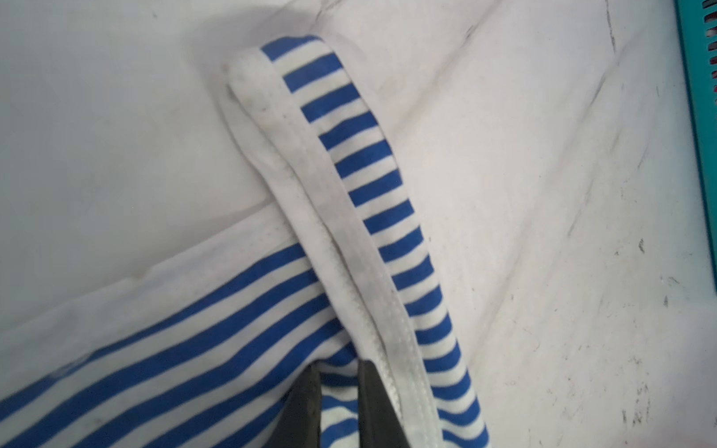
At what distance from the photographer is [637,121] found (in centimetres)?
22.4

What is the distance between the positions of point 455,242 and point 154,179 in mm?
113

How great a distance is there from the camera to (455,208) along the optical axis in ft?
0.436

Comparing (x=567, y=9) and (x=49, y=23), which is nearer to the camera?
(x=49, y=23)

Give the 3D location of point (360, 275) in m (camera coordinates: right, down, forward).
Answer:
(0.000, 0.015, 0.098)

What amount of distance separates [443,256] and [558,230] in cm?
8.7

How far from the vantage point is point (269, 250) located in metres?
0.091

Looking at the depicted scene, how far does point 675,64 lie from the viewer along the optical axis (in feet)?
0.857

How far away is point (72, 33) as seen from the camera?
0.223ft

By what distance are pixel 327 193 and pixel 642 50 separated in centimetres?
28.6

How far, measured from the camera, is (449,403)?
0.389ft

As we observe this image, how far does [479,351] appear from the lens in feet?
0.461

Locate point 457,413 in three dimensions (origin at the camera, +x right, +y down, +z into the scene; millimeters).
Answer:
(37, 67, 120)

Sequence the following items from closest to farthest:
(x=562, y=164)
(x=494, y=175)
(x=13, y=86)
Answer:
(x=13, y=86) < (x=494, y=175) < (x=562, y=164)

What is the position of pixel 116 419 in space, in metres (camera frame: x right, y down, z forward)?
(-0.060, 0.045, 0.073)

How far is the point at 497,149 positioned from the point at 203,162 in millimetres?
129

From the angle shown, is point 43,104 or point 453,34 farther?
point 453,34

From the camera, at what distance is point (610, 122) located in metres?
0.204

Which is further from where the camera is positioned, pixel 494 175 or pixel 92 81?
pixel 494 175

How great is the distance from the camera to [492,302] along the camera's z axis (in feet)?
0.475

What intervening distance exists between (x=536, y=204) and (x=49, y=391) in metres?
0.195

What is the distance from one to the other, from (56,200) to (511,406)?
188 mm

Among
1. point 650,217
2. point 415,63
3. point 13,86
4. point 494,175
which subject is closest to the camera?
point 13,86
